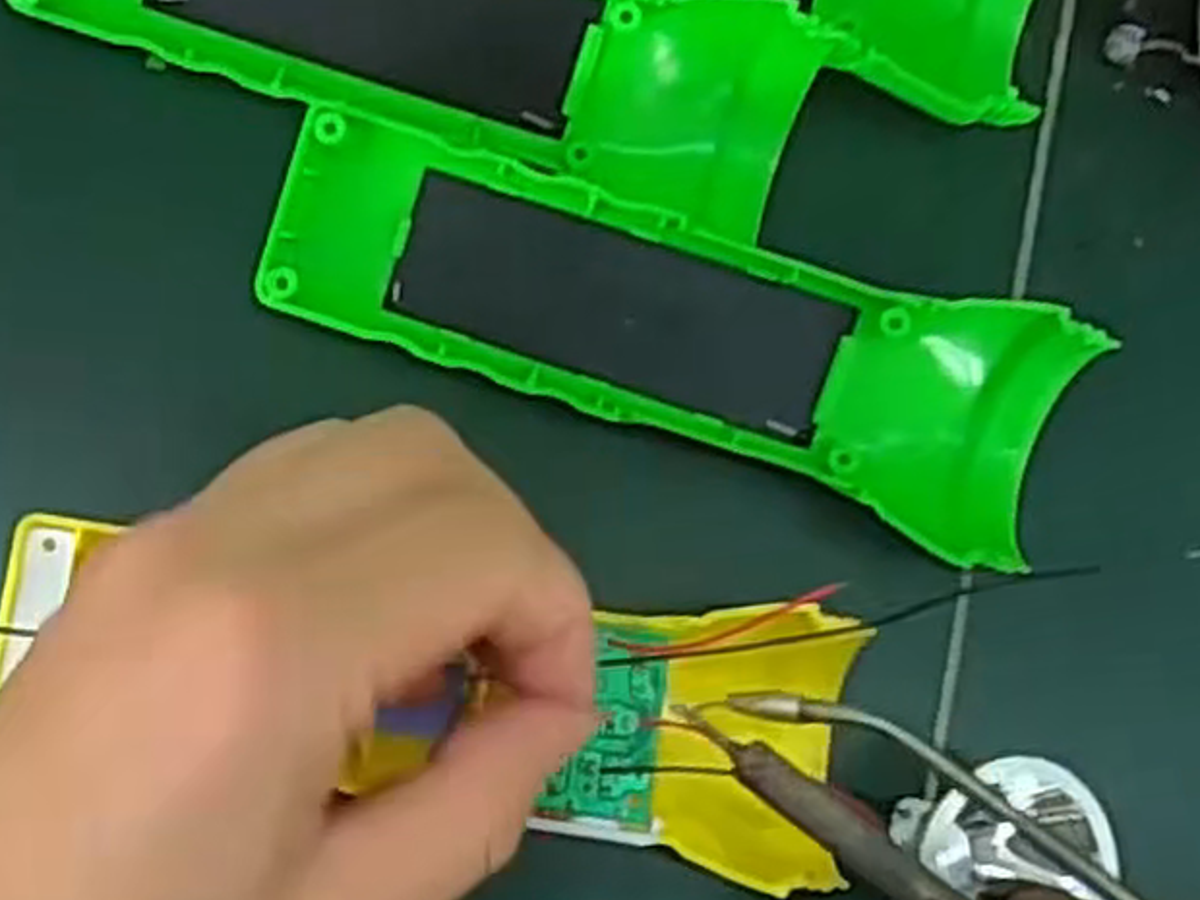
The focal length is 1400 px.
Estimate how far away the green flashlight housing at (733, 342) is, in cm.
27.8
